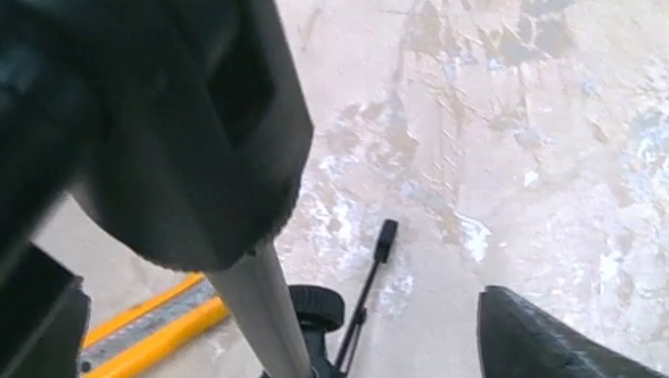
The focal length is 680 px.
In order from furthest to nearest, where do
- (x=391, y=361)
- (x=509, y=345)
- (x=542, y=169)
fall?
(x=542, y=169)
(x=391, y=361)
(x=509, y=345)

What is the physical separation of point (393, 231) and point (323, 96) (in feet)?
0.313

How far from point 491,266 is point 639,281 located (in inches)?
2.90

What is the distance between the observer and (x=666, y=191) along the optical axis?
36.7 centimetres

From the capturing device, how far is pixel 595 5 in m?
0.422

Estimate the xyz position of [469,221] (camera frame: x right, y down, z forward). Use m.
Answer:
(0.071, 0.017, 0.362)

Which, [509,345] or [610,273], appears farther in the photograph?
[610,273]

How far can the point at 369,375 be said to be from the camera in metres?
0.329

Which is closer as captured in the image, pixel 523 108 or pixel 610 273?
pixel 610 273

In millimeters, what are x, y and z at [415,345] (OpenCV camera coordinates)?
(39, 76, 333)

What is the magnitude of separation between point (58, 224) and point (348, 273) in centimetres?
16.0

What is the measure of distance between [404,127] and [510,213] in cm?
7.6

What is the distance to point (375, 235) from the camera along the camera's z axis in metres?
0.359

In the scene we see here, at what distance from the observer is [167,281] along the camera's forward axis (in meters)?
0.352

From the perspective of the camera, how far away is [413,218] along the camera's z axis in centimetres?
36.3

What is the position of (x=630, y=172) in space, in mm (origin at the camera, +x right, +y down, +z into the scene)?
(160, -9, 372)

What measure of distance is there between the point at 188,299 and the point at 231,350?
0.116 feet

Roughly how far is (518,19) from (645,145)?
0.106 metres

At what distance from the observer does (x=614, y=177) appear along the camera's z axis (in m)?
0.371

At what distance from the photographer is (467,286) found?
0.346 metres

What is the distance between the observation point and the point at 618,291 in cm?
34.3

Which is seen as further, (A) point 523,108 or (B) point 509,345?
(A) point 523,108

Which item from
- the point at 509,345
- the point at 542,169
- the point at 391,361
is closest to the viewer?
the point at 509,345
